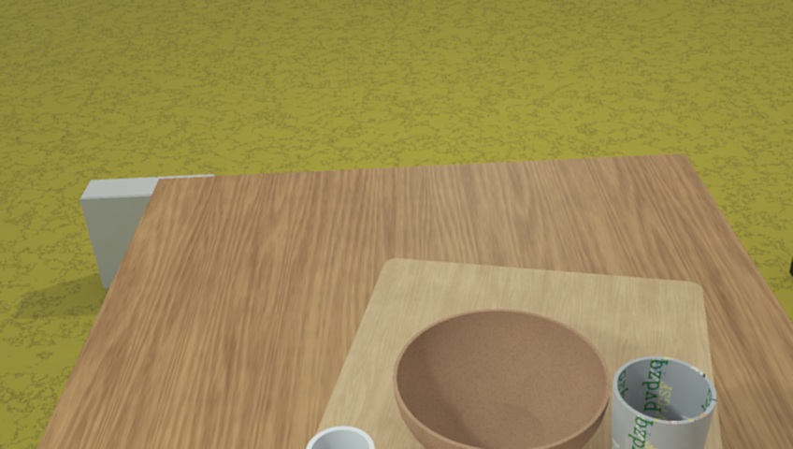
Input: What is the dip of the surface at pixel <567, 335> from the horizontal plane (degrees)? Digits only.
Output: 84
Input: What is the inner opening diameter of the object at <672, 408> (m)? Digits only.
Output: 0.09
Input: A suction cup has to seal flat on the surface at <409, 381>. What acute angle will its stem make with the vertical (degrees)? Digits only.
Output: 65
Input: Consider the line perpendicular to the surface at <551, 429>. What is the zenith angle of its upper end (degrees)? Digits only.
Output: 33
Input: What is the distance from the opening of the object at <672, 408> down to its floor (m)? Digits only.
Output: 0.12
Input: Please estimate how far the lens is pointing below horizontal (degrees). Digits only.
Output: 31
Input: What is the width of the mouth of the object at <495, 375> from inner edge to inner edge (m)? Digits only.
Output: 0.22
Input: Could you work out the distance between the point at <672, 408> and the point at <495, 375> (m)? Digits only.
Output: 0.21
